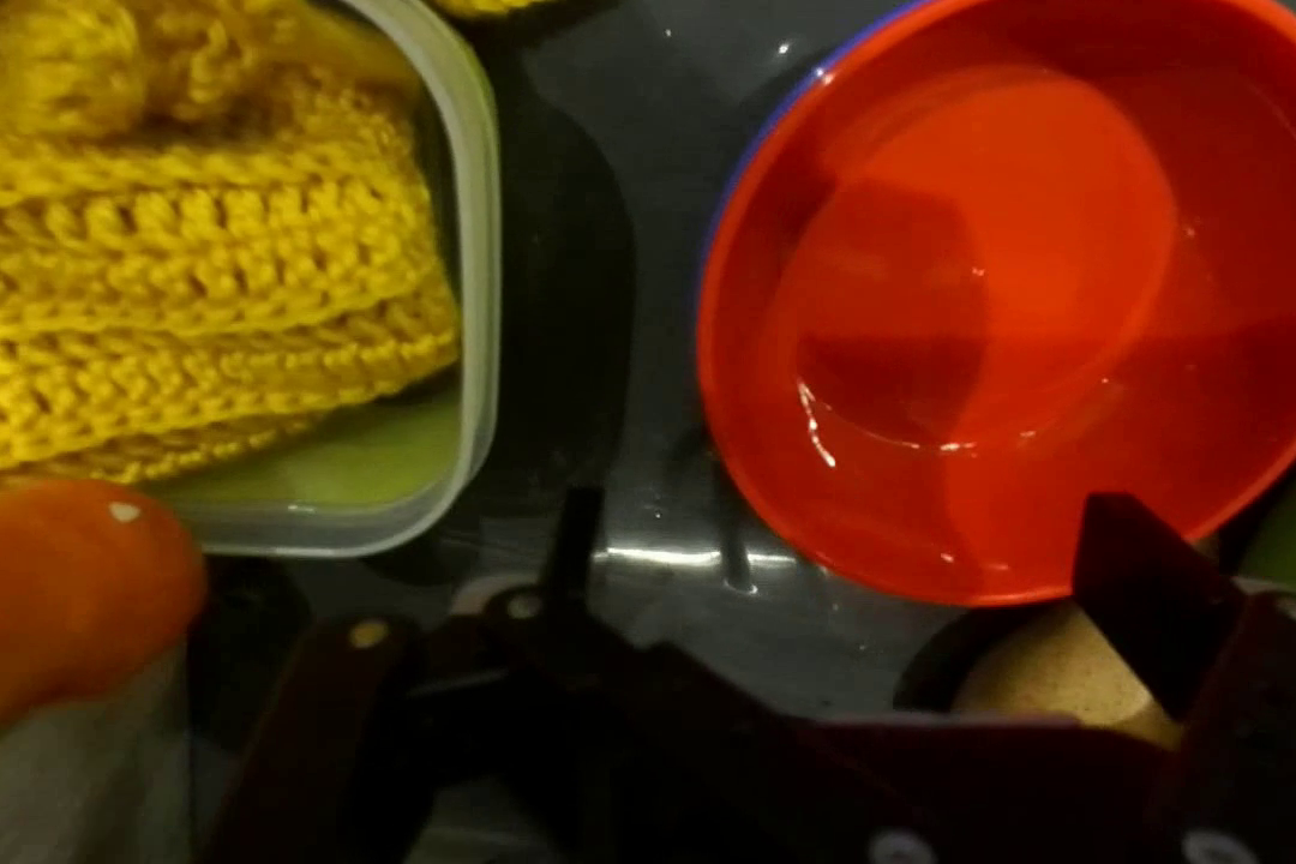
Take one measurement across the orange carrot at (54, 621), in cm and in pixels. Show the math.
Actual size ≈ 3.6 cm
Edges: (35, 480), (66, 700)
Apparent size = sqrt((66 - 35)^2 + (700 - 480)^2) = 222 px
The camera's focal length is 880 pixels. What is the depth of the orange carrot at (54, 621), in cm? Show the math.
Distance from the camera = focal length * actual size / apparent size = 880 * 3.6 / 222 = 14.3 cm
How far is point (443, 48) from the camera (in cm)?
14.2
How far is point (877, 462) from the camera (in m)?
0.235
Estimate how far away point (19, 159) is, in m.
0.142
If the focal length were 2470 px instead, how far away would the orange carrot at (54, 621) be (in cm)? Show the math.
Distance from the camera = focal length * actual size / apparent size = 2470 * 3.6 / 222 = 40.1 cm
